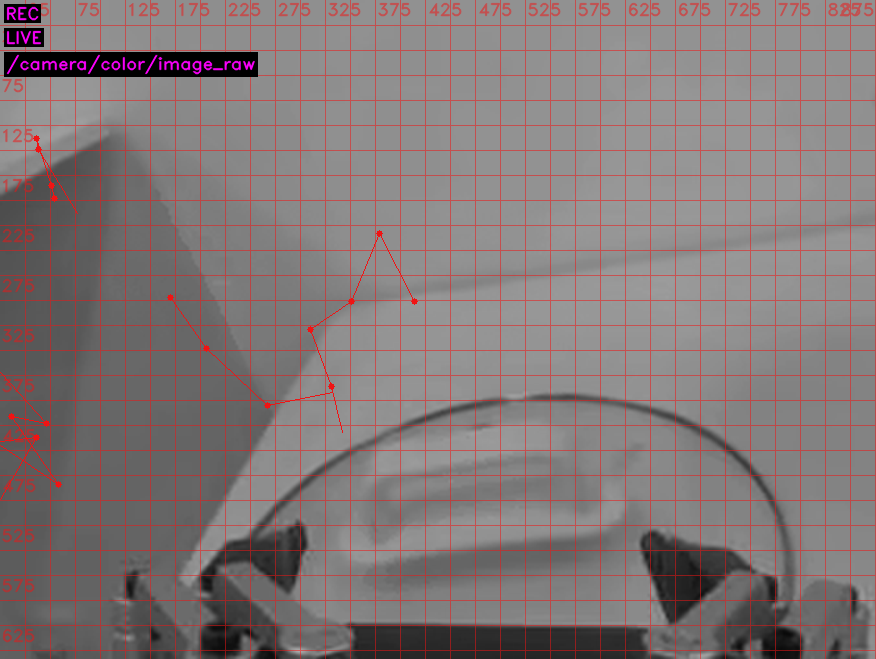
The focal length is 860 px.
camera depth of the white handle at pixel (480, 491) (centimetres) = 40
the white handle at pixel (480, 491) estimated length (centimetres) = 12
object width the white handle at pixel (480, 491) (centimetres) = 5
